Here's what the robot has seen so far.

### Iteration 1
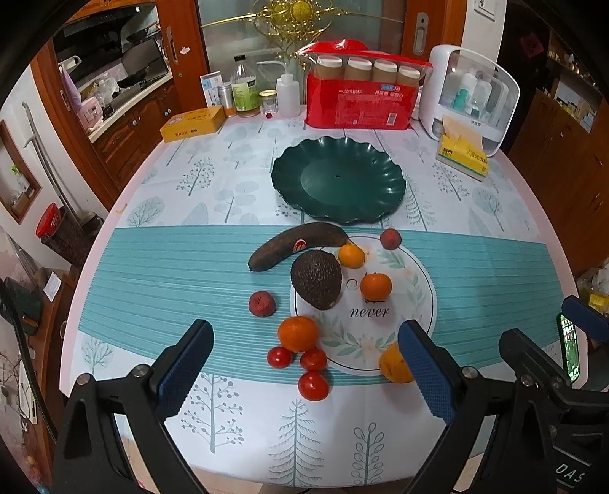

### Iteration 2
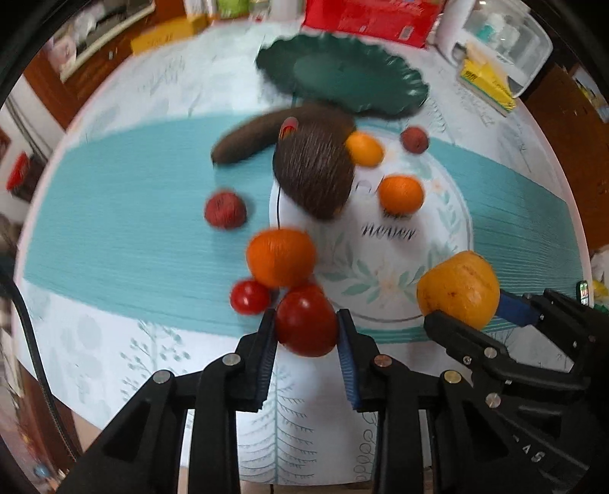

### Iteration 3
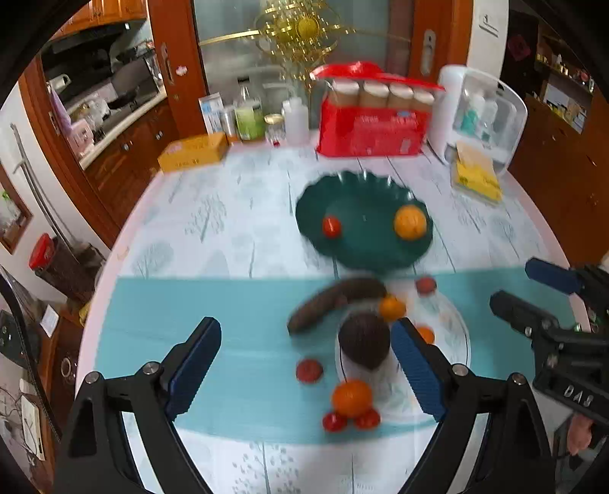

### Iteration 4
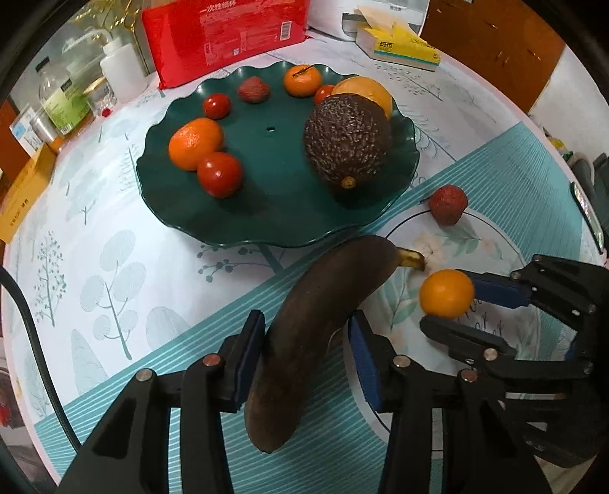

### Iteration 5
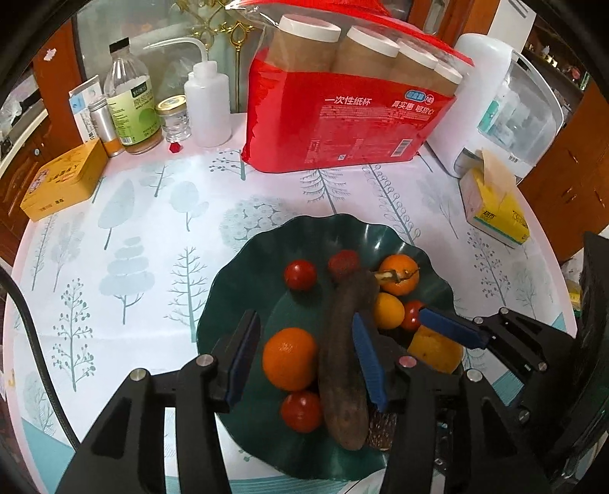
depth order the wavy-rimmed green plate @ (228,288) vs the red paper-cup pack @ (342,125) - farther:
The red paper-cup pack
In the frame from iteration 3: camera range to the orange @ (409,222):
341 mm
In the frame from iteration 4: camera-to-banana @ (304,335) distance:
103 mm
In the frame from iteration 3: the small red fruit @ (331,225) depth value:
357 mm
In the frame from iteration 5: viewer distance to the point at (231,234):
236 mm
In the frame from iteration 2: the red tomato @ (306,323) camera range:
111 mm
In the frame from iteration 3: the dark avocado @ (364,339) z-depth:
232 mm
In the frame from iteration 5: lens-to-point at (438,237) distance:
275 mm
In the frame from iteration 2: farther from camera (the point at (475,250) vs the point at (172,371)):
The point at (475,250)
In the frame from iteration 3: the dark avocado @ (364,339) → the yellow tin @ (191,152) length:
570 mm
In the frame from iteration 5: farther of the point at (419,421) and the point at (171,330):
The point at (171,330)
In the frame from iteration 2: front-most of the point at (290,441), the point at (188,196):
The point at (290,441)
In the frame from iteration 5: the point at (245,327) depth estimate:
103 mm
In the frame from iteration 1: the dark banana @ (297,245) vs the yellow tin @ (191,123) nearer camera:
The dark banana
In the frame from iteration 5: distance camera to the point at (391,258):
209 mm
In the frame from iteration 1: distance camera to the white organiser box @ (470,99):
410 mm
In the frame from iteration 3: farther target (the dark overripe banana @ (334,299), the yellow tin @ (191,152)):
The yellow tin
